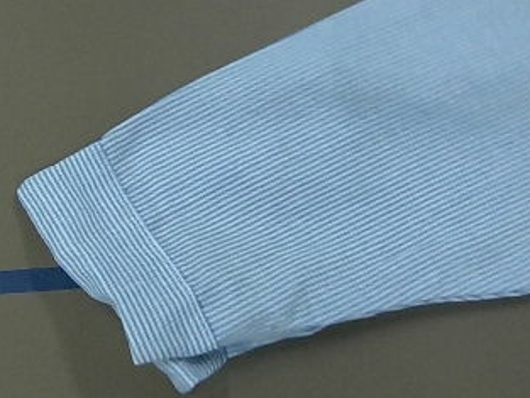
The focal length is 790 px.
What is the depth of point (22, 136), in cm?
35.9
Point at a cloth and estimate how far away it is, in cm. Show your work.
Position in the image: (481, 132)
Endpoints: (352, 7), (487, 299)
Size in the image = √((487 - 352)² + (299 - 7)²) = 322 px
Actual size ≈ 14.9 cm
Depth = focal length · actual size / size in the image = 790 · 14.9 / 322 = 36.6 cm
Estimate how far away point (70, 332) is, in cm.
34.2
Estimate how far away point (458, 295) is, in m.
0.35
